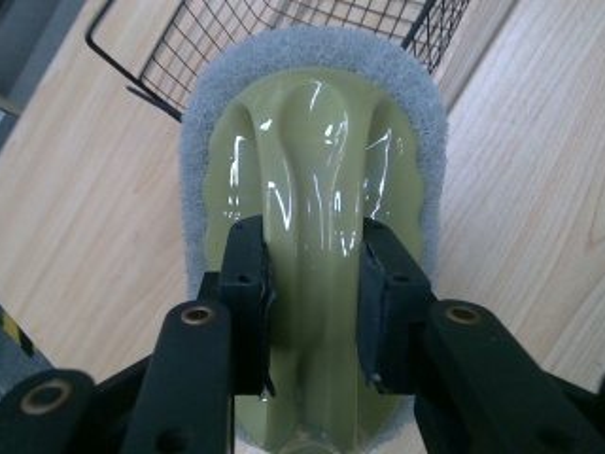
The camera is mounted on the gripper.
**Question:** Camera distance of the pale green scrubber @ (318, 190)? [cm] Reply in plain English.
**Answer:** The estimated depth of the pale green scrubber @ (318, 190) from the camera is 8.8 cm.

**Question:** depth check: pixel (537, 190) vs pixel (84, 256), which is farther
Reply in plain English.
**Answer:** Of the two, pixel (537, 190) and pixel (84, 256), the farther is pixel (84, 256).

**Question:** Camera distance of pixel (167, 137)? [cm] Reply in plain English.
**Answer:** Pixel (167, 137) appears at a camera distance of 33.3 cm.

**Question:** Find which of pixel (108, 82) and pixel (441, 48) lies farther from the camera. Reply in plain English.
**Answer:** Of pixel (108, 82) and pixel (441, 48), the more remote from the camera is pixel (108, 82).

